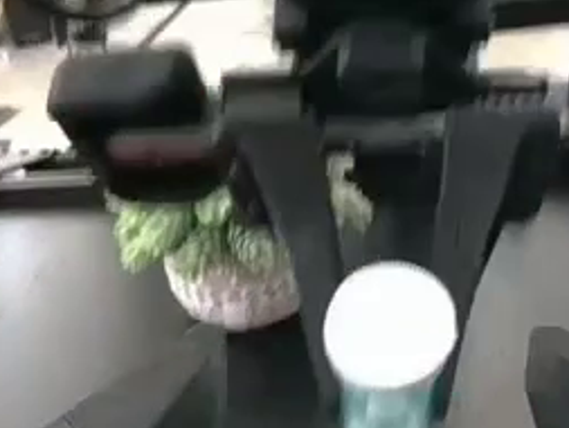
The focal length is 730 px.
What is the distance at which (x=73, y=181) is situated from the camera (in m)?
0.654

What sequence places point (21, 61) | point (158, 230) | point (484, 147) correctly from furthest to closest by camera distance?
point (21, 61) > point (158, 230) > point (484, 147)

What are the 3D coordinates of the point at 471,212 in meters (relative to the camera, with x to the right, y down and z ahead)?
(0.047, 0.000, 0.182)

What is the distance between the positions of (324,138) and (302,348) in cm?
24.8

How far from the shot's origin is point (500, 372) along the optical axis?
1.307 ft

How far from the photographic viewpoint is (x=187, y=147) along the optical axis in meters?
0.213

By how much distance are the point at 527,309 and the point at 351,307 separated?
327 mm

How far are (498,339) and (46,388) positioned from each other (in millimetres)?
270

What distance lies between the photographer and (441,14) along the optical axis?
0.199 meters

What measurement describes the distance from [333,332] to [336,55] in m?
0.091

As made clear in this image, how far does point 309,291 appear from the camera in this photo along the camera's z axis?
188 millimetres

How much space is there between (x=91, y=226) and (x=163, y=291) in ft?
0.431

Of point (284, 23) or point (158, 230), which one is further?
point (158, 230)

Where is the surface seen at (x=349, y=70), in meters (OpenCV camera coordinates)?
(0.018, -0.039, 0.201)

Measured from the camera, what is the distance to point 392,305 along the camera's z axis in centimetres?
14.7

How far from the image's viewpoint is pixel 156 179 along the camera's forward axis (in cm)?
22.5

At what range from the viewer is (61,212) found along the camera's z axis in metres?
0.636

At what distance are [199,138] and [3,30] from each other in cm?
421.5

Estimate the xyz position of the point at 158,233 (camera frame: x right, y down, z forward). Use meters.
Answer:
(-0.068, 0.011, 0.399)

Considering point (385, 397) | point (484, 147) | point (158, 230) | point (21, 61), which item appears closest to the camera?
point (385, 397)

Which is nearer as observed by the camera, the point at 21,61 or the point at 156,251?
the point at 156,251

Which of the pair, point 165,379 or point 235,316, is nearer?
point 165,379

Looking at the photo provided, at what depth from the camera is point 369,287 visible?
0.149 m
